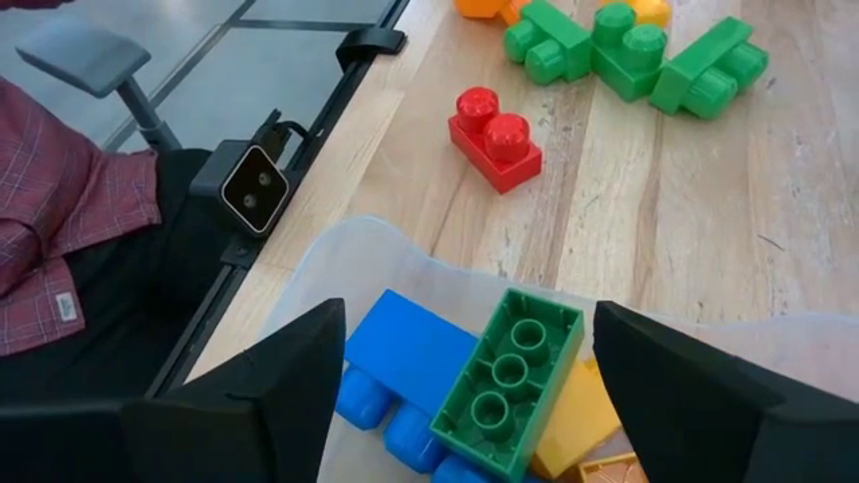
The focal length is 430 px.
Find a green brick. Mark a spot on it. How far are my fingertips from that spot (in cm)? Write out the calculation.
Where the fingertips would meet: at (473, 317), depth ≈ 10.9 cm
Green brick: at (720, 65), depth ≈ 26.5 cm
Ahead = object depth - fingertip depth = 26.5 - 10.9 = 15.6 cm
Right of the fingertips ≈ 16.8 cm
Down from the fingertips ≈ -12.9 cm
Distance = sqrt(ahead^2 + right^2 + down^2) = sqrt(15.6^2 + 16.8^2 + (-12.9)^2) = 26.3 cm
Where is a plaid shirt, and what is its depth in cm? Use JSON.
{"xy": [75, 189], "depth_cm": 54.2}
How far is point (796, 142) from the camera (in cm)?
25.3
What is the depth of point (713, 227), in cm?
23.4
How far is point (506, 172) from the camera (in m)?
0.258
